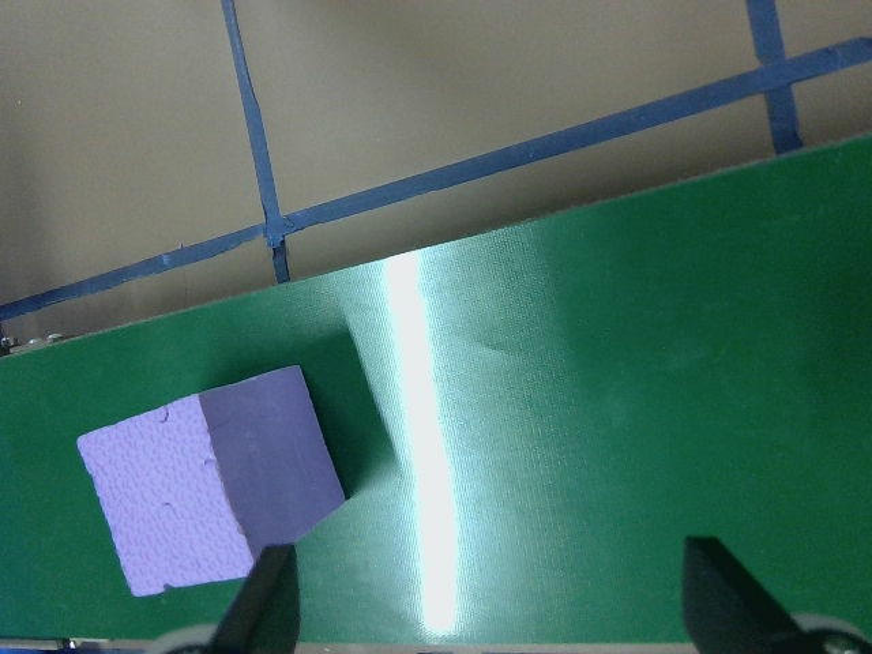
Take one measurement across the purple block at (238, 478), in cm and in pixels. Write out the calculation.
Physical size ≈ 8.4 cm
Endpoints: (108, 526), (325, 446)
Size in pixels = sqrt((325 - 108)^2 + (526 - 446)^2) = 231 px
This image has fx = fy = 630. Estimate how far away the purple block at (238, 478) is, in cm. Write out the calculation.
Depth = focal length * physical size / size in pixels = 630 * 8.4 / 231 = 22.9 cm
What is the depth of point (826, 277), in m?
0.187
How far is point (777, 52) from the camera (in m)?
0.243
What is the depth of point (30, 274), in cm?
40.9
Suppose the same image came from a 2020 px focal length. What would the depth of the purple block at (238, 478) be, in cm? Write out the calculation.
Depth = focal length * physical size / size in pixels = 2020 * 8.4 / 231 = 73.5 cm
